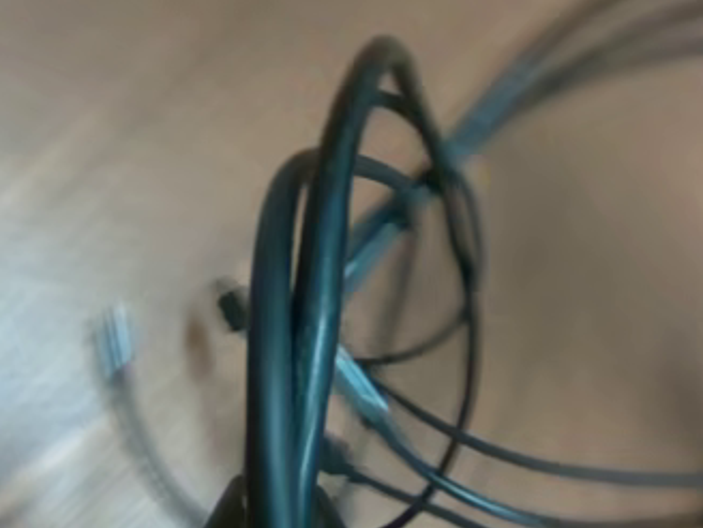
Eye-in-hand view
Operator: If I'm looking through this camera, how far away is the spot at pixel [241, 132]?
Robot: Somewhere near 15.4 in.
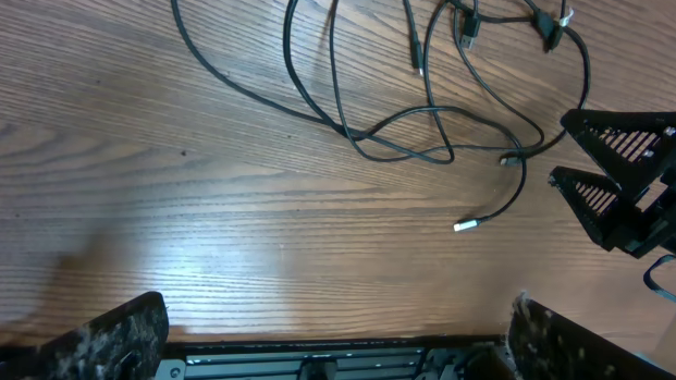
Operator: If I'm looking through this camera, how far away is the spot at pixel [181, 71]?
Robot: Somewhere near 11.4 in.
